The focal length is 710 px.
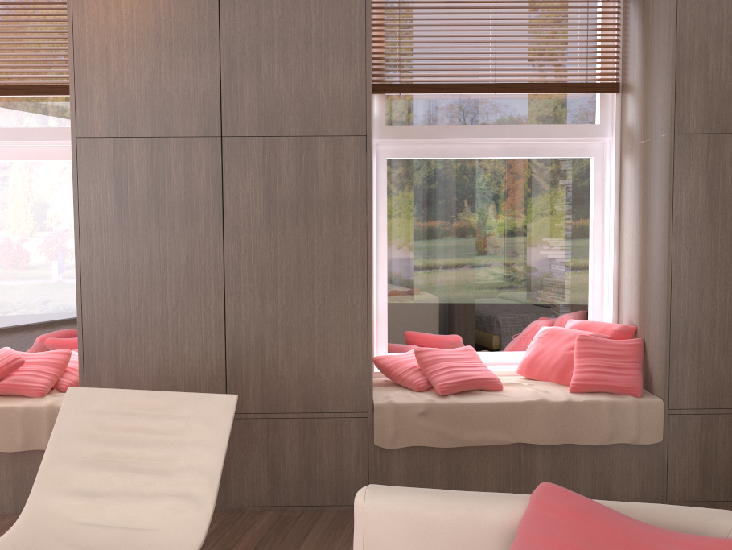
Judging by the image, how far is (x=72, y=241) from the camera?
406cm

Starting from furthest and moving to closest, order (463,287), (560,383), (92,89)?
(463,287) > (560,383) > (92,89)

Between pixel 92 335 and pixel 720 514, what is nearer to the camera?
pixel 720 514

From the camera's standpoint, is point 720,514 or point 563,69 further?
point 563,69

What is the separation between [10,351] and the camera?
364 cm

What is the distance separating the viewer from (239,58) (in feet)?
10.9

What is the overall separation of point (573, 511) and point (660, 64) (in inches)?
107

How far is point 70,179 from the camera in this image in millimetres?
4035

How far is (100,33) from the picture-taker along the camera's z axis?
329 centimetres

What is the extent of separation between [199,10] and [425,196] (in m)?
1.58

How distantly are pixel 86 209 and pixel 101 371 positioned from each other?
77 centimetres

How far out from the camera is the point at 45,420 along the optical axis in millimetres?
3360

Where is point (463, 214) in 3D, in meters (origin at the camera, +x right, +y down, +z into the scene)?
(0.56, -0.35, 4.12)

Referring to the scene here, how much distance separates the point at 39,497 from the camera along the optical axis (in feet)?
8.19

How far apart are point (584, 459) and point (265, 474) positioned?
1.55m

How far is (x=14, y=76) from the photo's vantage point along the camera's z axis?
12.6ft

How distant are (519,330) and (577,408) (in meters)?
0.79

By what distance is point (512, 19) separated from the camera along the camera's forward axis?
3.91 metres

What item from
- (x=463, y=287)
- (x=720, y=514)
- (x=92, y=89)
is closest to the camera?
(x=720, y=514)

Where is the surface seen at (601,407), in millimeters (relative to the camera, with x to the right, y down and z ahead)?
(1133, 636, 3455)

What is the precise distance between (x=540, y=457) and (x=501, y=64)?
2087 mm

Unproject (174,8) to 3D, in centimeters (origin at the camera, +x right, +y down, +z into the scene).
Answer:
(-89, -123, 330)

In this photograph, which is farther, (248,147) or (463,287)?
(463,287)
